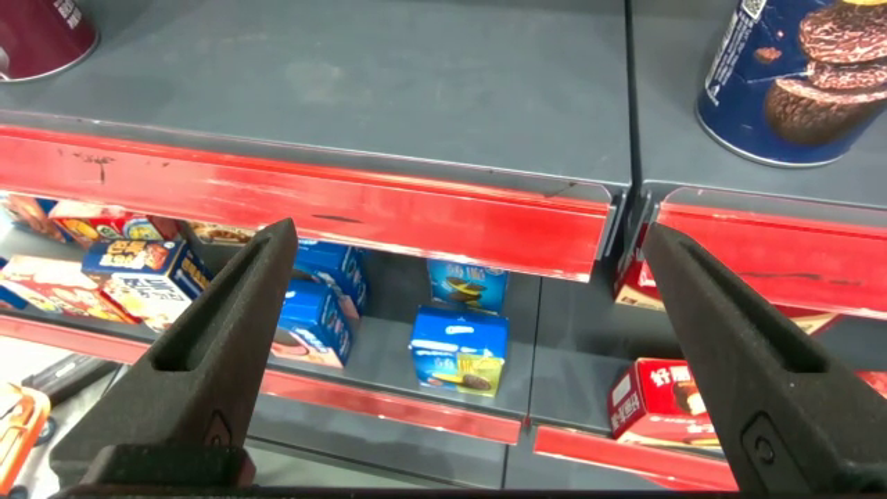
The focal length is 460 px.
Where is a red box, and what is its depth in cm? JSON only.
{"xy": [93, 222], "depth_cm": 59.7}
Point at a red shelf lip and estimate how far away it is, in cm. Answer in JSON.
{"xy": [445, 417], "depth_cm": 55.6}
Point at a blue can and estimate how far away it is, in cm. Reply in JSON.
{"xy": [793, 97], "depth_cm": 16.7}
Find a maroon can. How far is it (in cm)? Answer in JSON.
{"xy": [47, 33], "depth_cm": 25.4}
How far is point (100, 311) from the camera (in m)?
0.663
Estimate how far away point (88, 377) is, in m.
1.348
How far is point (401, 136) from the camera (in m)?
0.217
